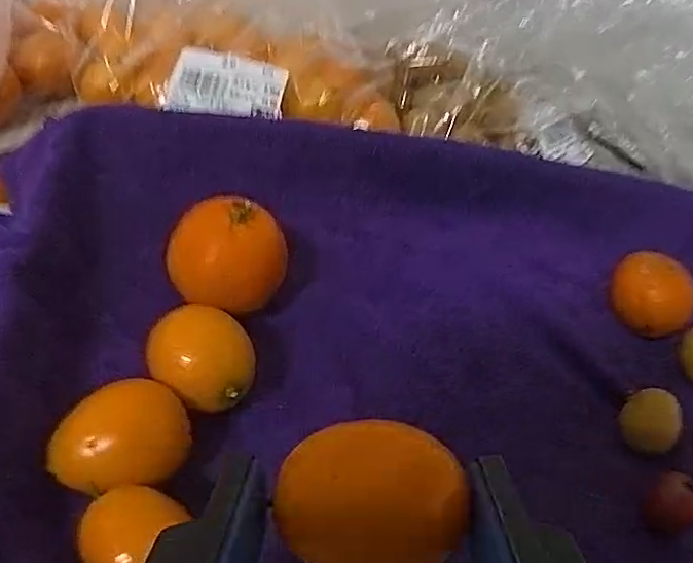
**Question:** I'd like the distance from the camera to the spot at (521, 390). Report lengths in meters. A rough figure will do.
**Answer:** 0.23 m

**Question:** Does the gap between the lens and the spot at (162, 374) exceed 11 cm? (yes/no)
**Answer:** yes

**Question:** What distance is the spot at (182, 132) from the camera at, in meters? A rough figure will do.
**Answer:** 0.25 m

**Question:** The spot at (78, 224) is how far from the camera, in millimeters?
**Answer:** 216 mm

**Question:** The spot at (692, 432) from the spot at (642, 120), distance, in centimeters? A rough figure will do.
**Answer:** 21 cm

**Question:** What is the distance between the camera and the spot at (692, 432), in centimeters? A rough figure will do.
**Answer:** 23 cm

